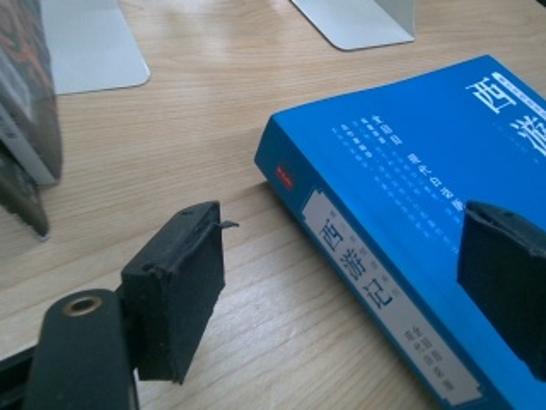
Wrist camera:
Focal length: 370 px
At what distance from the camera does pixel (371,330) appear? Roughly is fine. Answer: Close to 0.15 m.
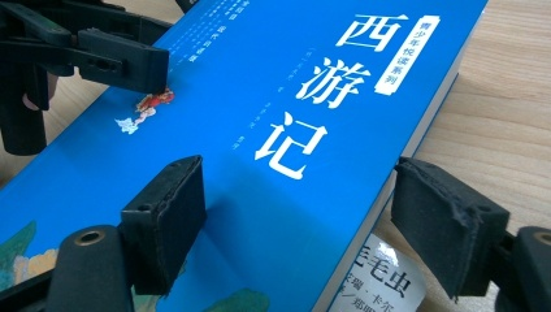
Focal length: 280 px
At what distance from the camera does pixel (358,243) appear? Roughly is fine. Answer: Close to 0.08 m.
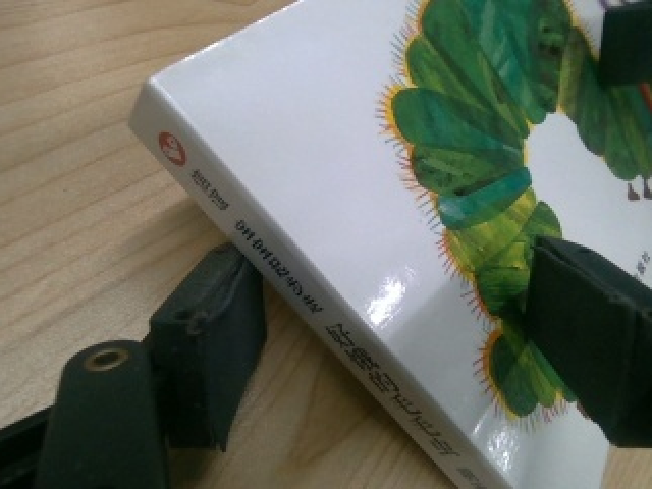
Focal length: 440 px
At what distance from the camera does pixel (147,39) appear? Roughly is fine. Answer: Close to 0.14 m.
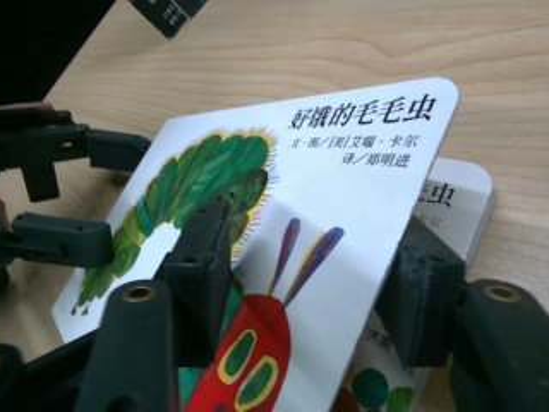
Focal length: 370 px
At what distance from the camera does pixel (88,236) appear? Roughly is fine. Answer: Close to 0.17 m.
